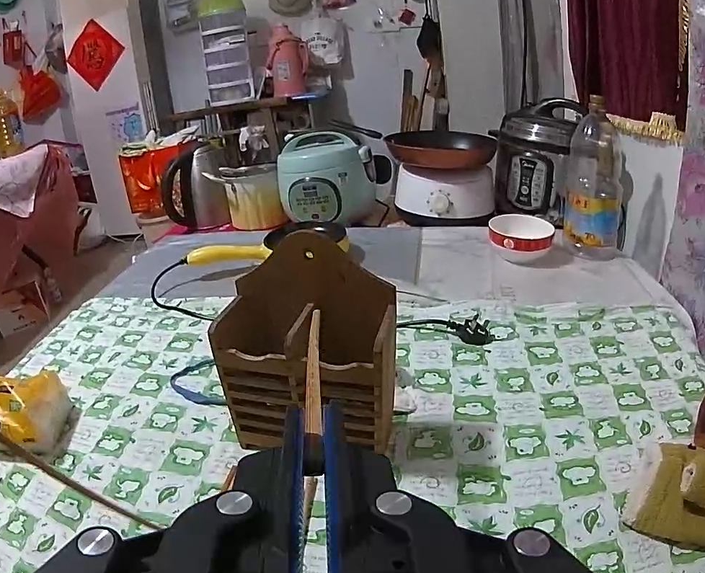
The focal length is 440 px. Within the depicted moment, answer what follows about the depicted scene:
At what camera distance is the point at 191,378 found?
49.5cm

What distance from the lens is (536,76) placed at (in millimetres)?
2049

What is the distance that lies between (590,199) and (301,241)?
0.575 m

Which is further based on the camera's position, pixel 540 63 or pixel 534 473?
pixel 540 63

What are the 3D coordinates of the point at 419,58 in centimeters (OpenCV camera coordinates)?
(38.0, -123.2, 216.5)

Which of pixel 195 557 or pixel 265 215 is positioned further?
pixel 265 215

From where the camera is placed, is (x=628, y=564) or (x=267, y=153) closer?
(x=628, y=564)

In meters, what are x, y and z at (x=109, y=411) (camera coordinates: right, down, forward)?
(-0.279, 0.144, 0.444)

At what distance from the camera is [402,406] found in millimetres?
432

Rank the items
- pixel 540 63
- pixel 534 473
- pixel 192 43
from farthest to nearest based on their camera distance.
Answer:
pixel 192 43
pixel 540 63
pixel 534 473

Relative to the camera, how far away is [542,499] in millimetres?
318

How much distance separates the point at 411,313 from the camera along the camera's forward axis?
1.981ft

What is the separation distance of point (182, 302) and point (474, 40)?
1.983 meters

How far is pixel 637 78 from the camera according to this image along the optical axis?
688 mm

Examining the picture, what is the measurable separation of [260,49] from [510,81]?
1283mm

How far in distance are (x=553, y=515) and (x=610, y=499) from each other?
0.058 metres

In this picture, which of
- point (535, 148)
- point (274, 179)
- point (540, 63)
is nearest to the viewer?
point (535, 148)

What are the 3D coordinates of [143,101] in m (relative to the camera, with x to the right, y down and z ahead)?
(-1.130, -1.042, 2.108)

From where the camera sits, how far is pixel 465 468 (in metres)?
0.359

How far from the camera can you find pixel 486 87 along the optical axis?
2.029 meters

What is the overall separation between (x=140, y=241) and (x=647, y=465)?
2.709m

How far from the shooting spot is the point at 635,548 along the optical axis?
254 millimetres

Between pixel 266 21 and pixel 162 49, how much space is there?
0.672m
